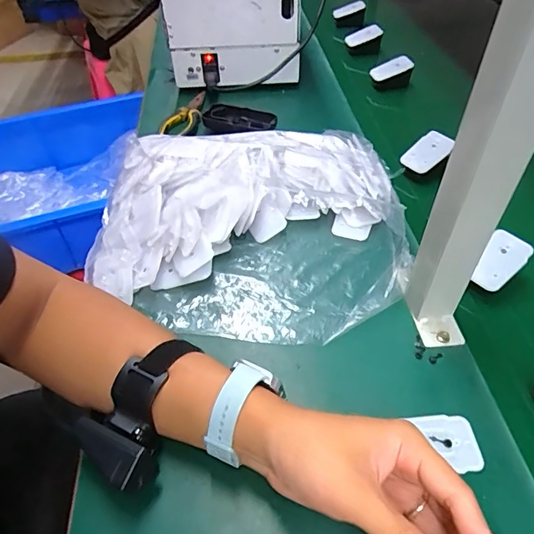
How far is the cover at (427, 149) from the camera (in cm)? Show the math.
Edges: (408, 169), (445, 135)
Physical size ≈ 6.8 cm
Size in pixels = √((445 − 408)² + (169 − 135)²) = 50 px
Focal length ≈ 440 px
Distance from the camera = focal length × physical size ÷ size in pixels = 440 × 6.8 ÷ 50 = 59.8 cm
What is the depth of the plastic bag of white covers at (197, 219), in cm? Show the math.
Edges: (85, 259), (411, 256)
Physical size ≈ 37.3 cm
Size in pixels = √((411 − 85)² + (259 − 256)²) = 326 px
Distance from the camera = focal length × physical size ÷ size in pixels = 440 × 37.3 ÷ 326 = 50.3 cm
